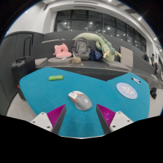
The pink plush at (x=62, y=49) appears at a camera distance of 1.07 m.
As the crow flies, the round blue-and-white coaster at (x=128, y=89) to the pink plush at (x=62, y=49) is 1.20 m.
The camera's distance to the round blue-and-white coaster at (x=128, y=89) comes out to 0.38 m.
